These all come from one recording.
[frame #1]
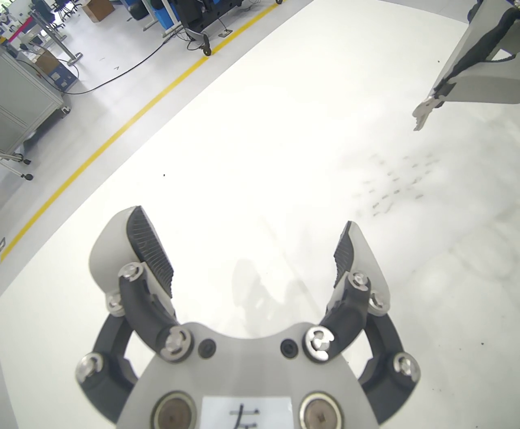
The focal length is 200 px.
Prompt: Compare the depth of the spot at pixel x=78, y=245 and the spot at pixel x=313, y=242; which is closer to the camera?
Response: The spot at pixel x=313, y=242

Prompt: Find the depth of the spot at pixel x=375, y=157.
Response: 23.7 cm

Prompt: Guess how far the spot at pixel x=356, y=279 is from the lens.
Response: 8.1 cm

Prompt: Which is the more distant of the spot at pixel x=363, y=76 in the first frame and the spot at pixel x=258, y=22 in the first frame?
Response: The spot at pixel x=258, y=22 in the first frame

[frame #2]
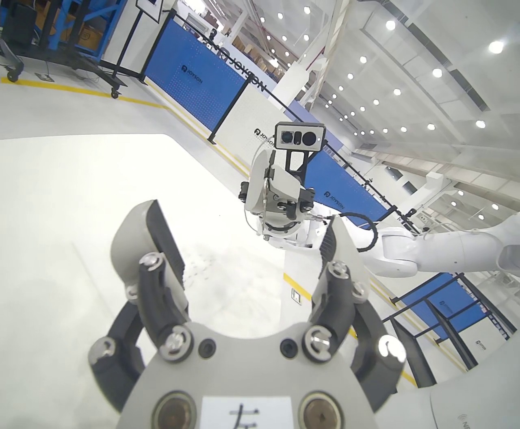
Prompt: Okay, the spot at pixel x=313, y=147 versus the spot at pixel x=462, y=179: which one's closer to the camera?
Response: The spot at pixel x=313, y=147

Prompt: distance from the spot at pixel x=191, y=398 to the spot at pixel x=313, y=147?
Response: 27.1 cm

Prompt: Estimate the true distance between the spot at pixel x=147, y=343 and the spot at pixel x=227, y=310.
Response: 14.6 cm

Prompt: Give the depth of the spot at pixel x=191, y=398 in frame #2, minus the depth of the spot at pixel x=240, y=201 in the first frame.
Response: -21.3 cm

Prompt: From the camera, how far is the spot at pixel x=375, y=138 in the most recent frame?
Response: 610.8 cm

